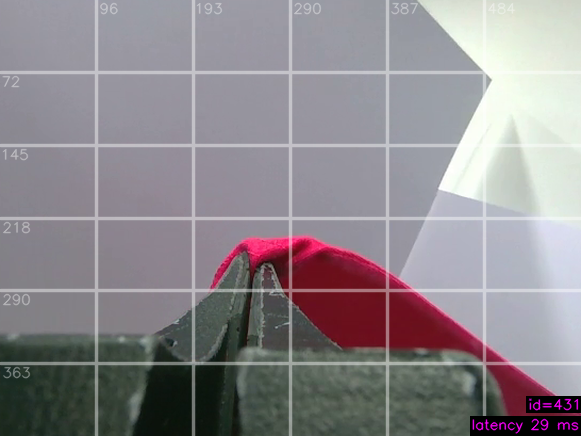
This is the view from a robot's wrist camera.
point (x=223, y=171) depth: 731 millimetres.
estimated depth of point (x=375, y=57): 839 millimetres.
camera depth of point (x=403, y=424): 30 millimetres.
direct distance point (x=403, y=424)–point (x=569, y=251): 882 millimetres.
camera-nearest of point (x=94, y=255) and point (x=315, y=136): Point (x=94, y=255).
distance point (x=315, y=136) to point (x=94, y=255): 452 millimetres.
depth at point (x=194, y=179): 708 millimetres.
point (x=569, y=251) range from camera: 761 millimetres.
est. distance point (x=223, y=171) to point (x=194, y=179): 54 millimetres.
